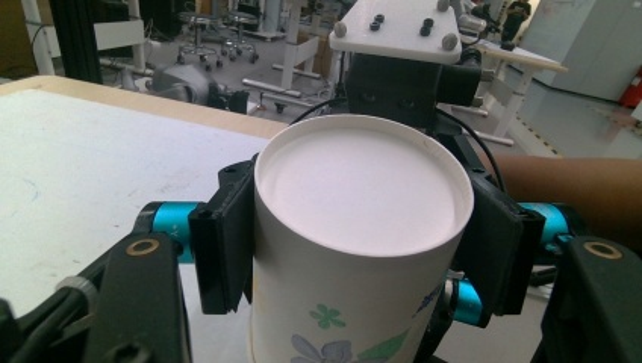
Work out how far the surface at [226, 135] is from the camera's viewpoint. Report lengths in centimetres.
45.1 centimetres
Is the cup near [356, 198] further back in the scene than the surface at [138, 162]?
Nope
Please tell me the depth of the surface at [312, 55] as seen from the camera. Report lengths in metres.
3.033 metres
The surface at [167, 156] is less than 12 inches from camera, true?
Nope
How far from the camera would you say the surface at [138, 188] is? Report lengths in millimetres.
319 millimetres
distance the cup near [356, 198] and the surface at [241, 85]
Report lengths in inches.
108.6 inches
